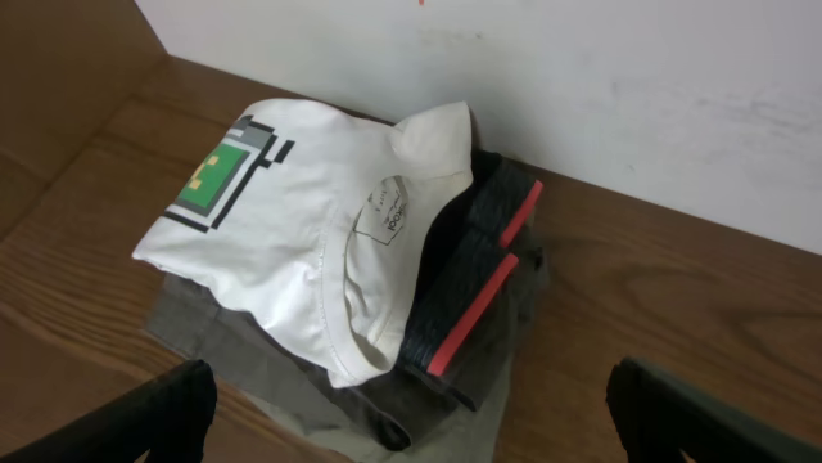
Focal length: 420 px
### How much lateral travel brings the tool tip in line with the white cloth located at (292,226)?
0.093 metres to the left

### The white cloth located at (292,226) — how far ahead of the fingertips along the approach axis?
~0.217 metres

